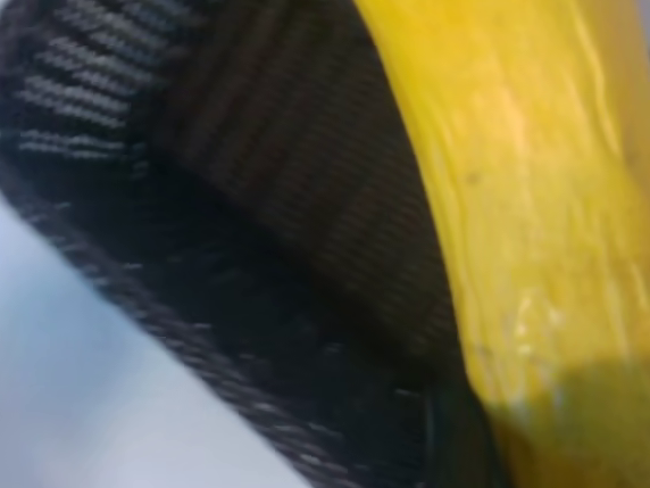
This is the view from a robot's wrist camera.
Along the camera's viewing axis, the spot at pixel [209, 299] is 25.4 centimeters out.
The spot at pixel [333, 473] has a depth from the camera of 22.0 centimeters.
The z-distance from the camera to the spot at pixel [257, 393] is 22.4 centimeters.
From the viewpoint of this photo, the spot at pixel [188, 287] is 25.3 centimeters away.
Taking depth into account, the spot at pixel [188, 287] and the spot at pixel [123, 360] are 10.8 centimeters apart.
The spot at pixel [119, 110] lies at roughly 31.8 centimeters from the camera.
